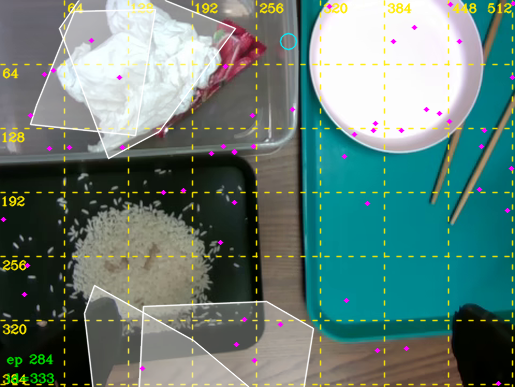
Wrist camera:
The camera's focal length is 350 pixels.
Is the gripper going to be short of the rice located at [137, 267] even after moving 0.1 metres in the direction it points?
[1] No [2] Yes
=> 2
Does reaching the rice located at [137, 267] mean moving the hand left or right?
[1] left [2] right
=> 1
